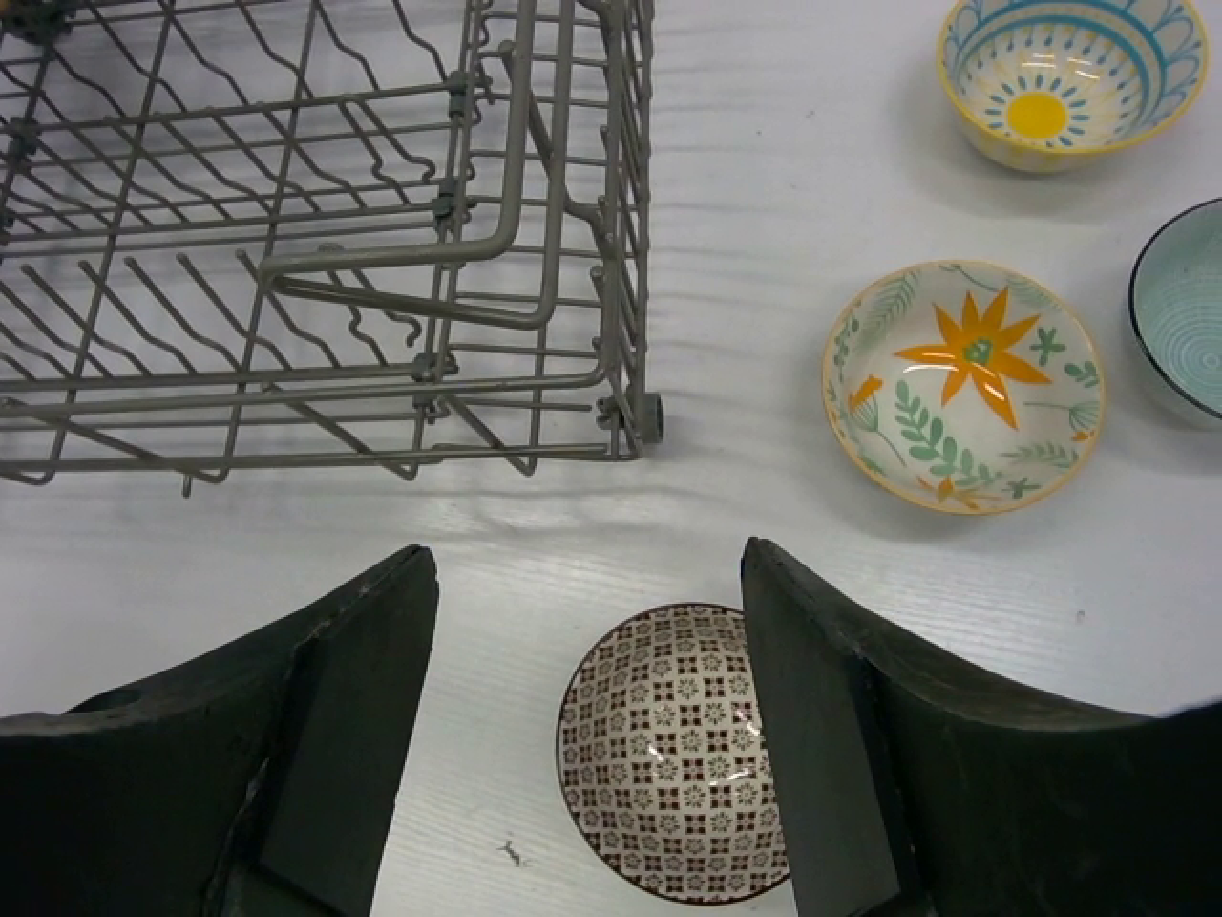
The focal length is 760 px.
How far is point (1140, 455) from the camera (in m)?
0.363
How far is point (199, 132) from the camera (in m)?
0.476
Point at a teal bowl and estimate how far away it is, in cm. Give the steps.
Location: (1177, 276)
Edge pixels: (1175, 218), (1175, 409)
Apparent span = 409 - 218 = 191 px
Real span ≈ 8.7 cm
Depth = focal length · real span / apparent span = 760 · 8.7 / 191 = 34.6 cm
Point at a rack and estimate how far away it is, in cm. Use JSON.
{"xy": [426, 211], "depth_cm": 42.9}
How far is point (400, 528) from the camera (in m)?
0.414
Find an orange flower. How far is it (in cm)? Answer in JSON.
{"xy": [974, 344], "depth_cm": 37.3}
